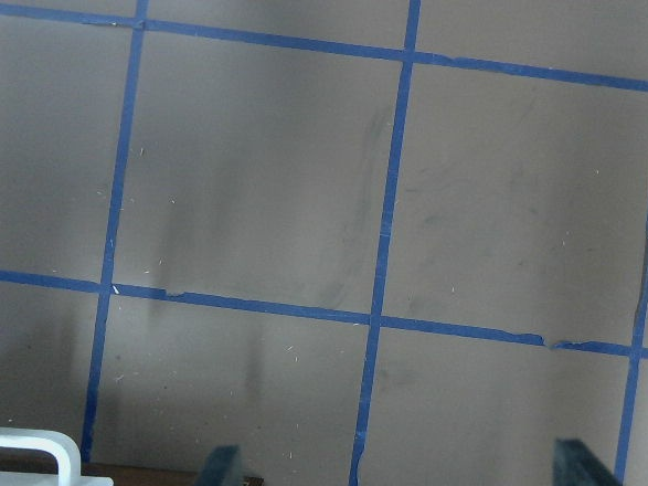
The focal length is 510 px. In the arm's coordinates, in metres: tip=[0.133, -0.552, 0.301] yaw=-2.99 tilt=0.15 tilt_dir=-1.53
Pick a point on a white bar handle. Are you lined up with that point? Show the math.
White bar handle: pixel (55, 442)
Where the gripper would land: (367, 347)
Offset right in the image ≈ -0.207 m
Offset up in the image ≈ -0.042 m
Image right, in the arm's axes = (cos(yaw), sin(yaw)) = (cos(-2.99), sin(-2.99)) = (-0.989, -0.151)
Image up, in the arm's axes = (-sin(yaw), cos(yaw)) = (0.151, -0.989)
Move = offset right × image right + offset up × image up = -0.207 × (-0.989, -0.151) + (-0.042) × (0.151, -0.989) = (0.198, 0.073) m
New position = tip + move = (0.133, -0.552) + (0.198, 0.073) = (0.331, -0.479) m
Length of the move = √(0.198² + 0.073²) = 0.211 m
Lined up (within 0.02 m)? 0.211 ≥ 0.02, so no
